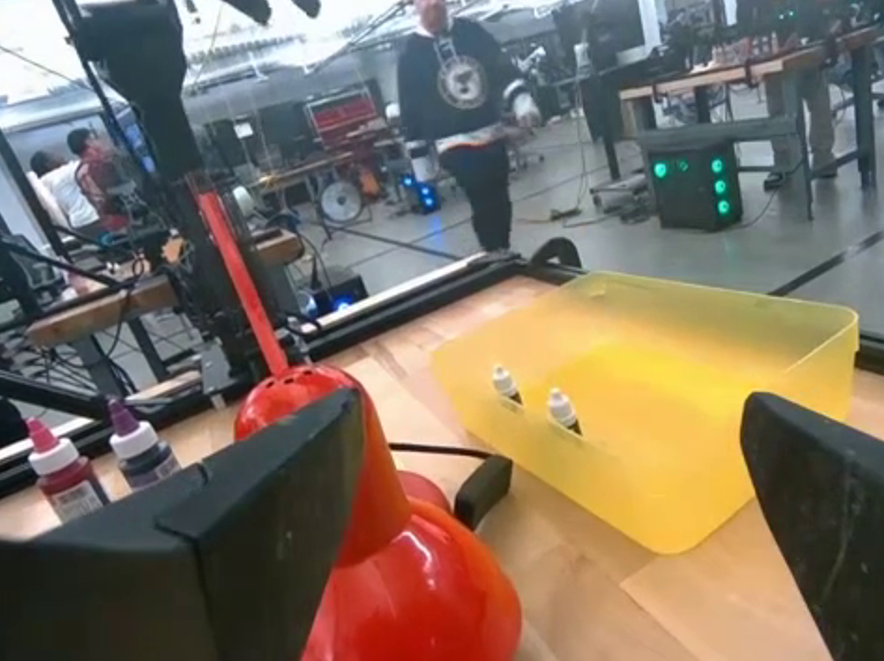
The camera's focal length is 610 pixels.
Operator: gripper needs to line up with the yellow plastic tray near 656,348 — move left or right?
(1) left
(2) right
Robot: 2
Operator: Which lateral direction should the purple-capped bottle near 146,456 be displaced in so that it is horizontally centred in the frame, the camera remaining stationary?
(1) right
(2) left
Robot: 1
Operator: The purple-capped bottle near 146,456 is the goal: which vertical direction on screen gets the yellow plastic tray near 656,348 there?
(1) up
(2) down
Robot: 2
